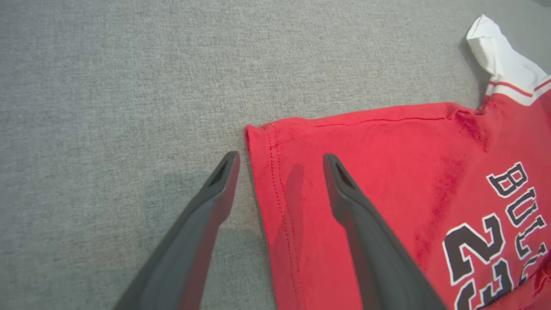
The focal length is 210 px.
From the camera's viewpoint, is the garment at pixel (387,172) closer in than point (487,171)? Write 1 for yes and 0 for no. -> 1
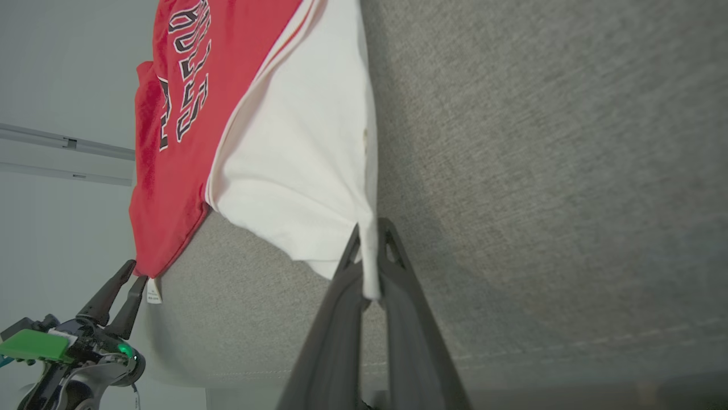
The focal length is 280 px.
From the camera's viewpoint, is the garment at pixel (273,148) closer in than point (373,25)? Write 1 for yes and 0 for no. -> 0
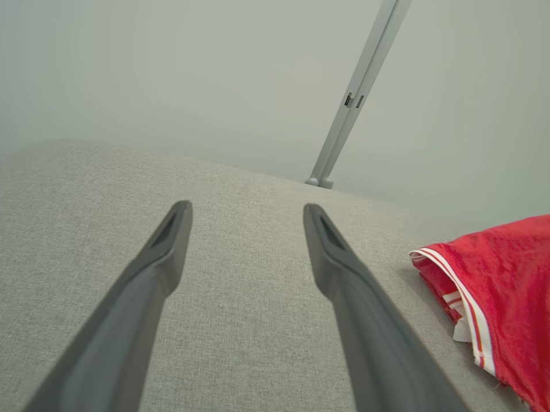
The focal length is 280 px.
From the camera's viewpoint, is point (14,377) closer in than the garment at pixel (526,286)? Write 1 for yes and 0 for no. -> 1
